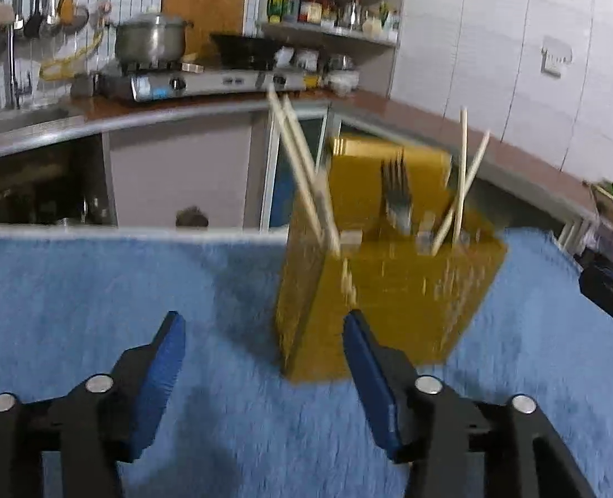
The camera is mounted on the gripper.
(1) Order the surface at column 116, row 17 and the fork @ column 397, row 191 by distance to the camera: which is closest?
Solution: The fork @ column 397, row 191.
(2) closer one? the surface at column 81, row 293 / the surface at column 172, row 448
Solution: The surface at column 172, row 448.
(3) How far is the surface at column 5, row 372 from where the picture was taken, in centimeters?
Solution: About 18.0 cm.
